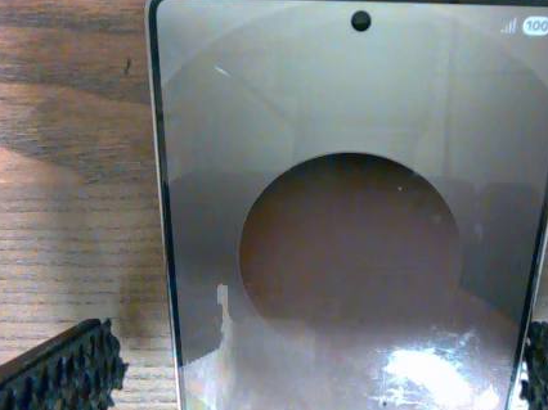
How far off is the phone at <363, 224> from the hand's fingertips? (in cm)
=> 3.2 cm
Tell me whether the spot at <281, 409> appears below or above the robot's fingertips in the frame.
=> below
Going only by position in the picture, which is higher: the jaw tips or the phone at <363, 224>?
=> the phone at <363, 224>
